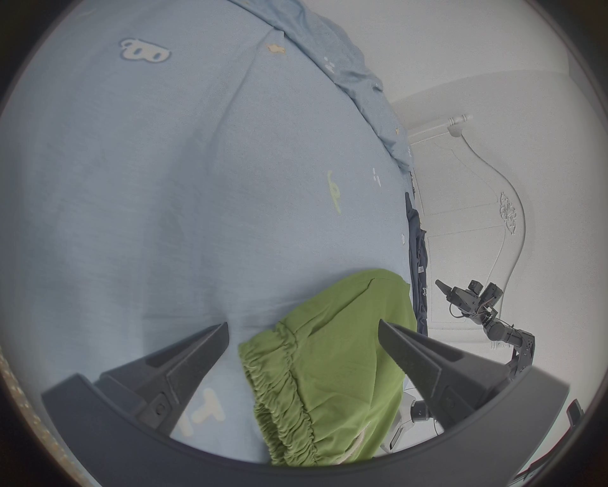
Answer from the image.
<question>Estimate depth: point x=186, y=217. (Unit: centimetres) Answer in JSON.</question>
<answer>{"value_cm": 7.4}</answer>
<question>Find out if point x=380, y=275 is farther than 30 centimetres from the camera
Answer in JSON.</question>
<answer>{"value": false}</answer>
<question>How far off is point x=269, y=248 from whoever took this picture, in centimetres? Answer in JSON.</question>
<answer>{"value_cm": 11.1}</answer>
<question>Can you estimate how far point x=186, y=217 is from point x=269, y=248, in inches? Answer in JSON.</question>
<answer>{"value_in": 2.2}</answer>
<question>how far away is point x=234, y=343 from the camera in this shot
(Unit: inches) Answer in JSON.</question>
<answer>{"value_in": 3.2}</answer>
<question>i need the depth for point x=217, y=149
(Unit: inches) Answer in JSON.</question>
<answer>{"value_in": 3.5}</answer>
